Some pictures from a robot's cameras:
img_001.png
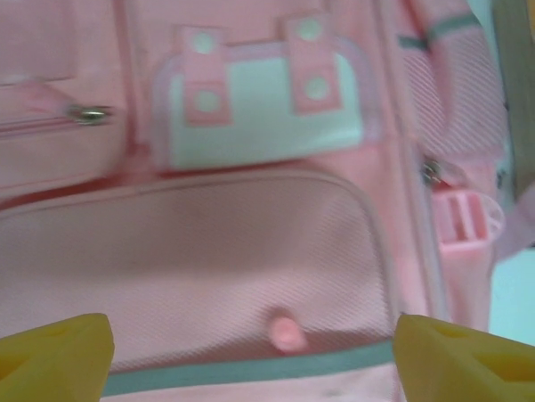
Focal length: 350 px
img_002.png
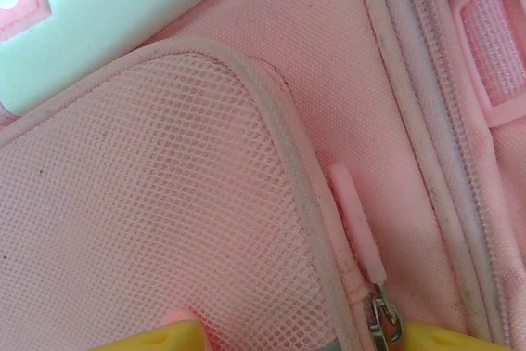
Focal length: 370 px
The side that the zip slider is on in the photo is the right.
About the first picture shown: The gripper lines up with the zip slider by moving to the left.
